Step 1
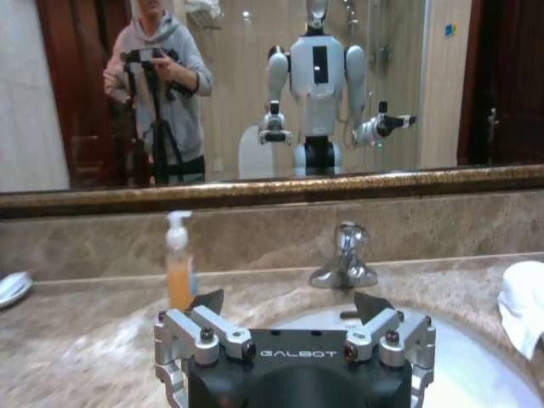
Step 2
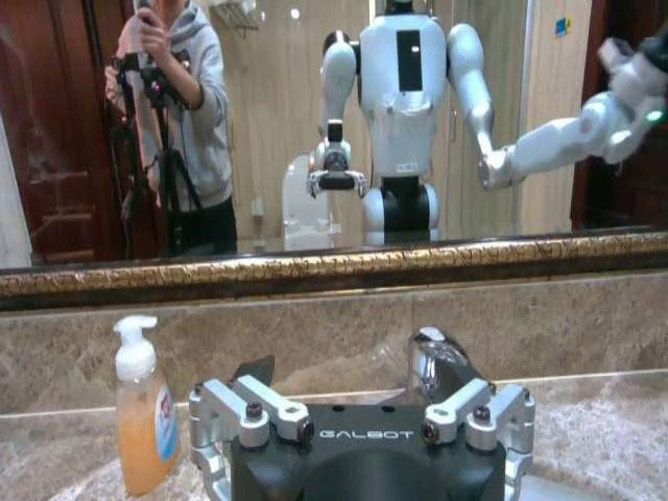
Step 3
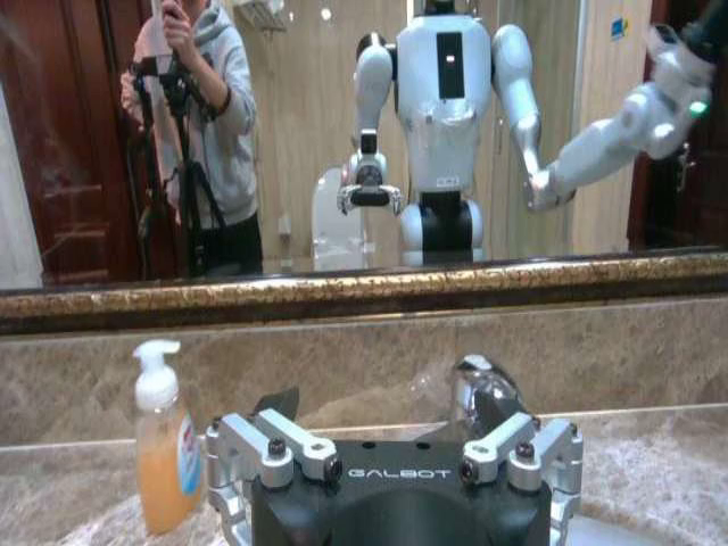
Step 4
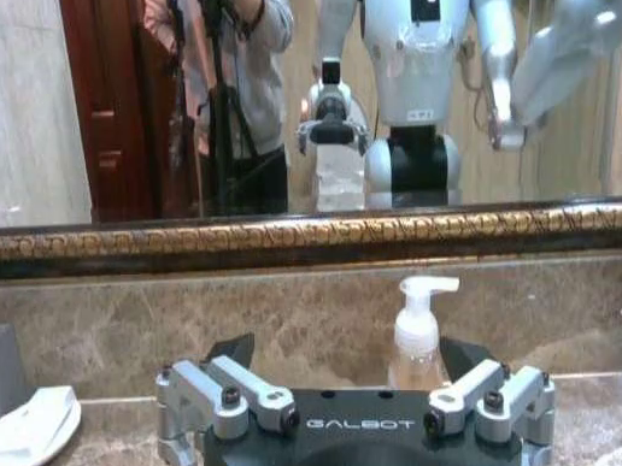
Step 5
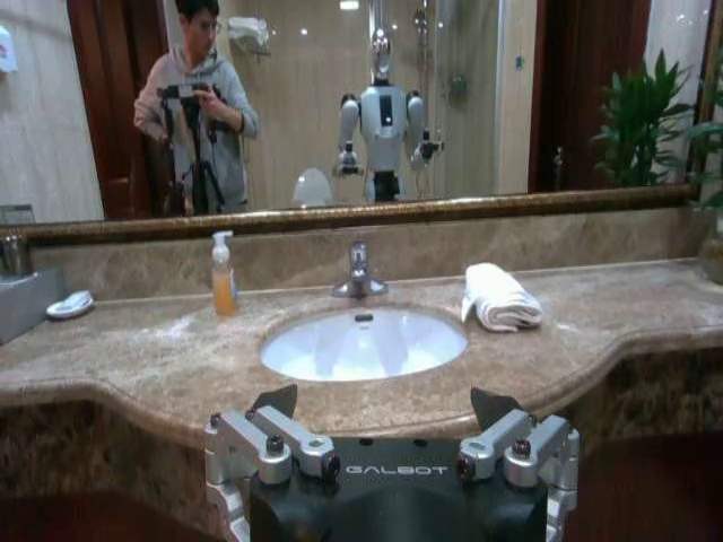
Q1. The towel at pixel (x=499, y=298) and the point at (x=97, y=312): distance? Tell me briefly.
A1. They're about 0.954 m apart.

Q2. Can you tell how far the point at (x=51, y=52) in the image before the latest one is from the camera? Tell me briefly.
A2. About 0.868 m from the camera.

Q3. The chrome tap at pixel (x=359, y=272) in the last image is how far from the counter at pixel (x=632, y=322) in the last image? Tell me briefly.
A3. Just about 0.549 m.

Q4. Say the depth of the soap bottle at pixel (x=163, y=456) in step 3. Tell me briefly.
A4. That's 0.362 m.

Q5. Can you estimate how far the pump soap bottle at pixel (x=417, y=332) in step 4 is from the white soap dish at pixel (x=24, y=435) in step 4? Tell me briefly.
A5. Somewhere around 0.396 m.

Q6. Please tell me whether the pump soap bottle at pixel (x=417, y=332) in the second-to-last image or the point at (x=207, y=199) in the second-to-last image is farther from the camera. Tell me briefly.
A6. The point at (x=207, y=199) in the second-to-last image, it's more distant.

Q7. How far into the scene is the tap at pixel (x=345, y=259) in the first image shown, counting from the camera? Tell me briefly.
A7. 0.498 m from the camera.

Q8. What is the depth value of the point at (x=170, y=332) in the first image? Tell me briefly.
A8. The camera is 0.141 m from the point at (x=170, y=332) in the first image.

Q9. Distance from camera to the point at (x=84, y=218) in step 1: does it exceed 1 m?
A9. Nope

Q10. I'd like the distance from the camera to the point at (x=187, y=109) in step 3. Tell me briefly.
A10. 1.264 m or so.

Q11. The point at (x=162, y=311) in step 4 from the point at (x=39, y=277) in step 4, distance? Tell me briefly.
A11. Roughly 0.138 m in a straight line.

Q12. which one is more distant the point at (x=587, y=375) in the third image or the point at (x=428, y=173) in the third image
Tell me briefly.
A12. The point at (x=428, y=173) in the third image is further away.

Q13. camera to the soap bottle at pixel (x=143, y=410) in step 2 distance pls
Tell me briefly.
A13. Its depth is about 0.360 m.

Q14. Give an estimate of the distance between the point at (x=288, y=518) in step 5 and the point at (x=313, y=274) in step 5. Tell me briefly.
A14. 0.874 m

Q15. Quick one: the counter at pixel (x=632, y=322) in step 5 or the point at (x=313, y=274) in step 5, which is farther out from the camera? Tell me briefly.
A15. The farther one is the point at (x=313, y=274) in step 5.

